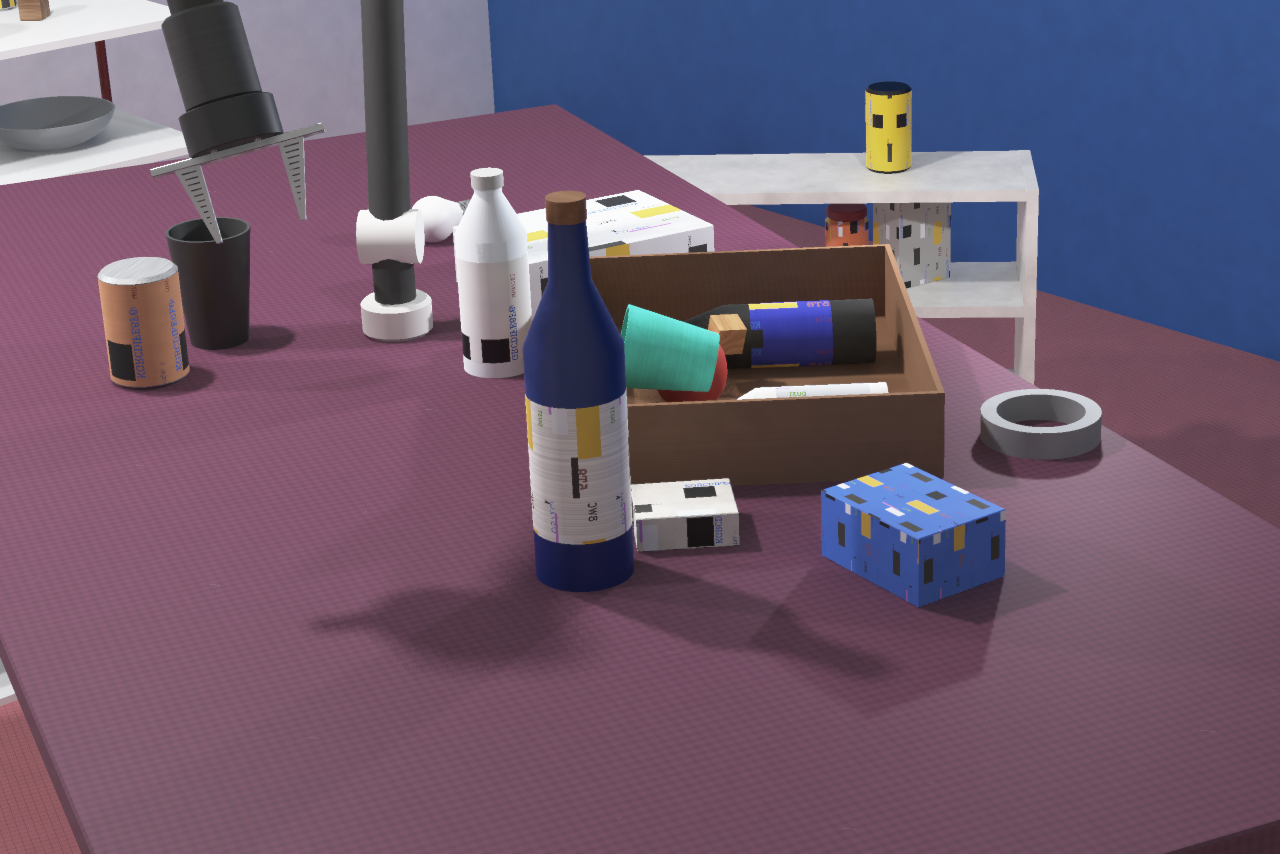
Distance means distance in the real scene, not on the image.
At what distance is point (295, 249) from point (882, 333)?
27.76 inches

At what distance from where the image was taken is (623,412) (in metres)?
1.799

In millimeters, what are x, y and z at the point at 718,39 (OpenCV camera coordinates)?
(186, -920, 5718)

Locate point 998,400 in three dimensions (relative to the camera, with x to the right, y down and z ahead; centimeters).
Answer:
(31.2, -2.3, 209.3)

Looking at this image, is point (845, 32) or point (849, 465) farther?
point (845, 32)

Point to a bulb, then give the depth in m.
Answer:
[440, 216], 2.628 m

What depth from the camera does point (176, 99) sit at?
5.873 metres

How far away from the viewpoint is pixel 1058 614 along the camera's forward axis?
5.784ft

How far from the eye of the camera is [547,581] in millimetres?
1839

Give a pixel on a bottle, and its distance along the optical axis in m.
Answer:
(577, 418), 1.775 m

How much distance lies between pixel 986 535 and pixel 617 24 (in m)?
4.349

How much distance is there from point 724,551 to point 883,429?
0.194 meters

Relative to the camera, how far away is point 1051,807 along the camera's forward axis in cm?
151.6

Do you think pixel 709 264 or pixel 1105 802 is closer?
pixel 1105 802

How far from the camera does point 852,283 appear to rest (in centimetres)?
235.6

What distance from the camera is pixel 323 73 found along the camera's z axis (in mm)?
6126

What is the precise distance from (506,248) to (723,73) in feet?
11.817

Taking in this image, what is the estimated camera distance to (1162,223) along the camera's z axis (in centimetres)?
482.5

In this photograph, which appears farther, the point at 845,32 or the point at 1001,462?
the point at 845,32
